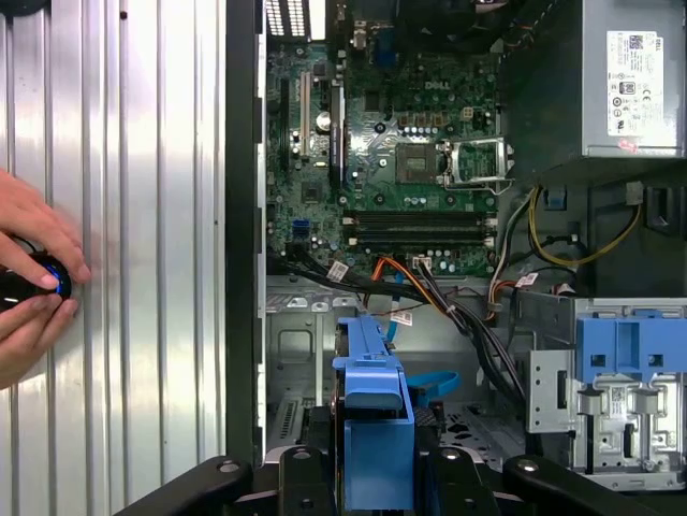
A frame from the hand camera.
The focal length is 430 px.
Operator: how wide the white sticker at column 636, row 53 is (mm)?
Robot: about 41 millimeters
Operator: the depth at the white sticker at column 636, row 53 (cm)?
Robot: about 31.3 centimeters
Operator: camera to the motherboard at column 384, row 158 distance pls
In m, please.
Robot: about 0.448 meters
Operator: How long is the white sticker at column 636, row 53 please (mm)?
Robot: about 77 millimeters
